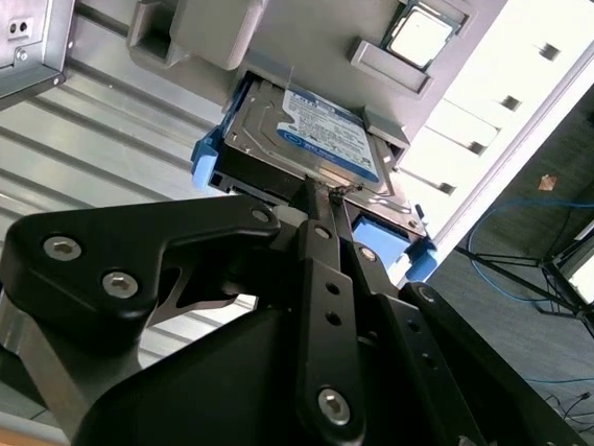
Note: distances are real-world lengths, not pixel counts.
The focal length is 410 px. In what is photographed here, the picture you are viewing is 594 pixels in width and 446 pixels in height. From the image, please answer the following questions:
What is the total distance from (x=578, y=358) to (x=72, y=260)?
1.948 m

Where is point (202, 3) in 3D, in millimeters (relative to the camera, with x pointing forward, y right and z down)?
(152, -35, -81)

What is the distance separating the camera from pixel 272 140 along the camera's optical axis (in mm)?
192

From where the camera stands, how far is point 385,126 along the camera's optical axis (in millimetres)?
291

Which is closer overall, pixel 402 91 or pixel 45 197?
pixel 402 91

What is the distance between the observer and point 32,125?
1.074 ft

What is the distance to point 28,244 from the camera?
70 millimetres

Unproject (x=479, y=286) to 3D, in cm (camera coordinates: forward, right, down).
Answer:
(143.3, 63.1, 22.0)

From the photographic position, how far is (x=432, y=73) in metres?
0.294

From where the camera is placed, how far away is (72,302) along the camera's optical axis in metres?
0.066

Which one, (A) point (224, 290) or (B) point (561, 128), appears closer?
(A) point (224, 290)

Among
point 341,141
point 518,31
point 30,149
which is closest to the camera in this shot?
point 341,141

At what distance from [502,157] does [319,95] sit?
15.7 centimetres

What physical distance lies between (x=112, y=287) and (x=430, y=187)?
31.8 centimetres

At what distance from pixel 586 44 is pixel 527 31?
0.140ft

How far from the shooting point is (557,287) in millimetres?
1169

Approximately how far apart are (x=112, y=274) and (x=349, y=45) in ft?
0.856

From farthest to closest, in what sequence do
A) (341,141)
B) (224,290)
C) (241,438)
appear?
(341,141) > (224,290) > (241,438)

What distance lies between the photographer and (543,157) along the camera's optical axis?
1192 mm

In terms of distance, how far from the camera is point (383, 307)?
95 millimetres

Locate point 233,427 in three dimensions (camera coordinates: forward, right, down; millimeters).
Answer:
(60, -9, 30)

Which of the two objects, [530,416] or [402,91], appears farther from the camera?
[402,91]

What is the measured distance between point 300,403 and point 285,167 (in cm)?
12.5
